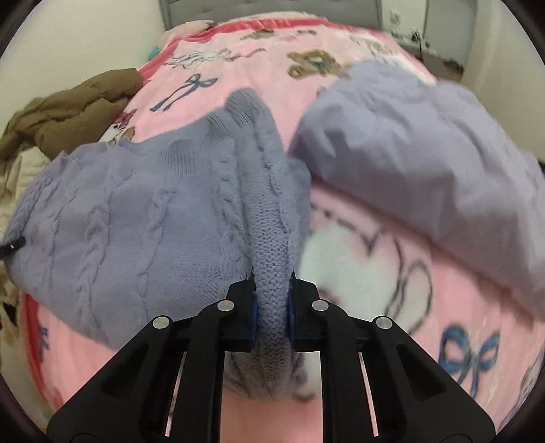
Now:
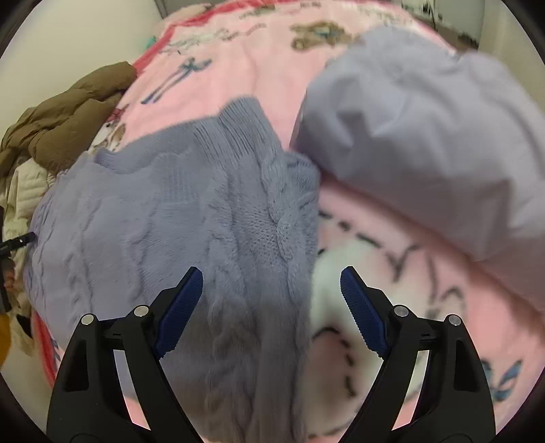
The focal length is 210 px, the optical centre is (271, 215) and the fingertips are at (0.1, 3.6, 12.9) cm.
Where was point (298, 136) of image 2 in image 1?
[295, 149]
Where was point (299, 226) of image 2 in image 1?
[296, 208]
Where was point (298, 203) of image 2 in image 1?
[296, 193]
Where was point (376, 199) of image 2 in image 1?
[352, 194]
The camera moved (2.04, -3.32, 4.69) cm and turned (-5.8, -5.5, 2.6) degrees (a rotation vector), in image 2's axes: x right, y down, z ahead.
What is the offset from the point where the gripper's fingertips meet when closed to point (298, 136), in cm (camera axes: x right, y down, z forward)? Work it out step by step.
Same point in image 1: (295, 149)
Lens distortion: small
Corrected for the turn = (295, 149) rotated by (5.8, 5.5, -2.6) degrees = (313, 122)
Shift in x = 313 - 298 = 15 px
Pixels from centre = 313 - 271 = 42 px
Depth = (focal length * move right - pixels from centre * move ahead) / shift = (210 * 2.04 - 42 * 4.69) / 15 = (428.4 - 196.98) / 15 = 231.42 / 15 = 15.4 cm
Right of the camera ≈ 2.1 cm
Down from the camera ≈ -6.2 cm
From the fingertips = (right, down, depth) - fingertips = (2.1, -6.2, 15.4) - (0.1, 3.6, 12.9) = (2.0, -9.8, 2.5) cm
Between the fingers? no
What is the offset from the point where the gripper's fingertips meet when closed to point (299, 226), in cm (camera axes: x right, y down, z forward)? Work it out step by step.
Same point in image 1: (296, 208)
Lens distortion: small
Corrected for the turn = (296, 208) rotated by (5.8, 5.5, -2.6) degrees = (316, 185)
Shift in y = 185 - 226 = -41 px
Pixels from centre = 185 - 215 = -30 px
Depth = (focal length * move down - pixels from centre * move ahead) / shift = (210 * (-3.32) - (-30) * 4.69) / (-41) = (-697.2 - (-140.7)) / (-41) = -556.5 / (-41) = 13.6 cm
Right of the camera = (x - centre x) * depth / focal length = (299 - 271) * 13.6 / 210 = 1.8 cm
Down from the camera = (y - centre y) * depth / focal length = (226 - 215) * 13.6 / 210 = 0.7 cm
From the fingertips = (right, down, depth) - fingertips = (1.8, 0.7, 13.6) - (0.1, 3.6, 12.9) = (1.7, -2.9, 0.7) cm
Between the fingers? no
